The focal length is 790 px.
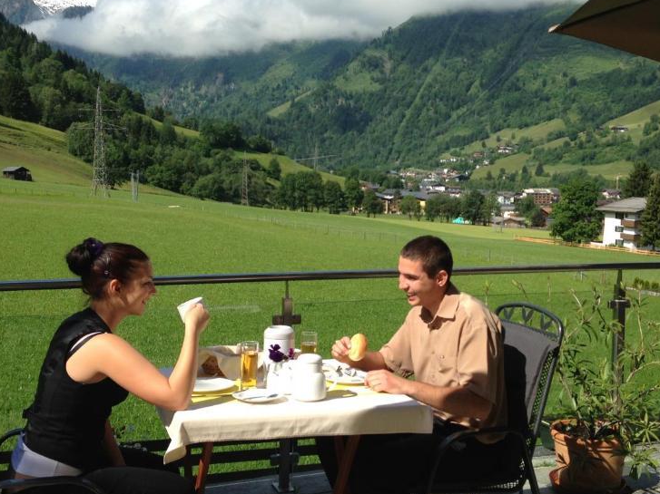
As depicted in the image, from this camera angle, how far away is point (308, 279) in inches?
173

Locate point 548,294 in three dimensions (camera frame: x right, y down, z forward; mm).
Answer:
(1389, 299, 4975)

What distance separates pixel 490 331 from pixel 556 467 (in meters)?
1.65

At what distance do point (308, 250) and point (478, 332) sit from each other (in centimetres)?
6560

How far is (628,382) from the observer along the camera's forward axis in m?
4.05

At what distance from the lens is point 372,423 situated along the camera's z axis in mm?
2789

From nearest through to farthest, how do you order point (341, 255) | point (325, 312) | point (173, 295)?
point (325, 312) < point (173, 295) < point (341, 255)

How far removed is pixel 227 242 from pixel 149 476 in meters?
65.4

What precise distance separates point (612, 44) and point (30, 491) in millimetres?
2867

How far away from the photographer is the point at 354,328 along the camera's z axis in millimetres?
4719

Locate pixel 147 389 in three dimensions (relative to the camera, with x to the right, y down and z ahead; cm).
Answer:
(-59, 46, 258)

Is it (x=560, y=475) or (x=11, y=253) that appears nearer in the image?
(x=560, y=475)

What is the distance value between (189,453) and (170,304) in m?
2.47

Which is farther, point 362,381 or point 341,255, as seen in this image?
point 341,255

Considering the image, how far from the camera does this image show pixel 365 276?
15.1 ft

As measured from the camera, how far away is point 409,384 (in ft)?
9.82

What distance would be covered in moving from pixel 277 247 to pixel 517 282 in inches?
2485

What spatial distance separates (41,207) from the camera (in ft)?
228

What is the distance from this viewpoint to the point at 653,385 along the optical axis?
4.15 metres

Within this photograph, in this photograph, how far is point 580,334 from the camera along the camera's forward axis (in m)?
4.46

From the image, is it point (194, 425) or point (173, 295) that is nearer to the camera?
point (194, 425)

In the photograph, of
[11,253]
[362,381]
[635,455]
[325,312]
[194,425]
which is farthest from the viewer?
[11,253]

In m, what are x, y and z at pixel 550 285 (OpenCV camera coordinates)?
(1.44, 0.25, 5.11)
